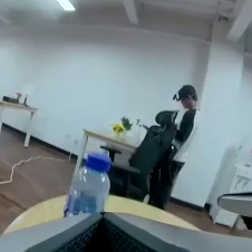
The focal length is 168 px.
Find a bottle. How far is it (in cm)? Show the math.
Position in the image: (88, 185)
Edges: (72, 182), (109, 189)
Size in pixels = √((109 − 72)² + (189 − 182)²) = 38 px
True size ≈ 6.1 cm
Distance from the camera = focal length × true size / size in pixels = 168 × 6.1 / 38 = 27.0 cm
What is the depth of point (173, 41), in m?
2.503
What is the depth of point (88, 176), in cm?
26.0
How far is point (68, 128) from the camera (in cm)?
317.9
